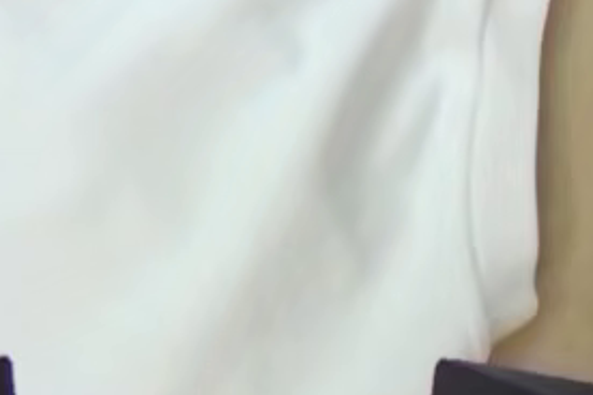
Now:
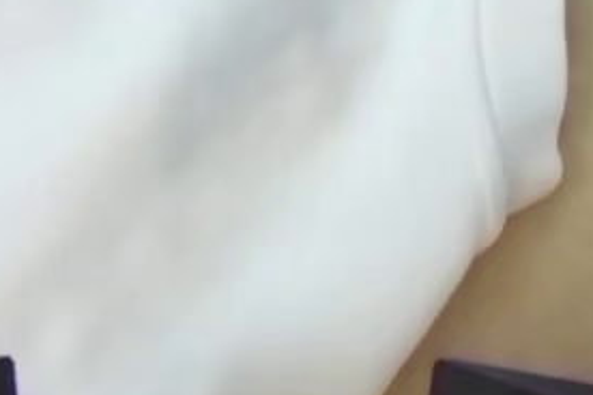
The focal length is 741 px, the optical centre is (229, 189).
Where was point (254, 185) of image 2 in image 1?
[308, 339]
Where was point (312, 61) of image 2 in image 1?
[343, 246]
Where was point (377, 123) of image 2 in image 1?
[393, 287]
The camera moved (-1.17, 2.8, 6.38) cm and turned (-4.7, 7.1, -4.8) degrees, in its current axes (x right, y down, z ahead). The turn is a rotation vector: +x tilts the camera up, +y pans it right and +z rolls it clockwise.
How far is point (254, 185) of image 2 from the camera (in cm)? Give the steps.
Match in image 1: (308, 339)
Lens distortion: small
With the camera's turn undone = (308, 339) rotated by (4.7, -7.1, 4.8) degrees = (205, 278)
Shift in y = 278 - 185 = 93 px
Pixels from centre = 278 - 189 = 89 px
Depth = (focal length × move down - pixels from centre × move ahead) / shift = (741 × 2.8 - 89 × 6.38) / 93 = (2074.8 - 567.82) / 93 = 1506.98 / 93 = 16.2 cm
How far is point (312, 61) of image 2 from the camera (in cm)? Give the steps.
Match in image 1: (343, 246)
Lens distortion: small
With the camera's turn undone = (343, 246) rotated by (4.7, -7.1, 4.8) degrees = (248, 190)
Shift in y = 190 - 61 = 129 px
Pixels from centre = 190 - 189 = 1 px
Depth = (focal length × move down - pixels from centre × move ahead) / shift = (741 × 2.8 - 1 × 6.38) / 129 = (2074.8 - 6.38) / 129 = 2068.42 / 129 = 16.0 cm
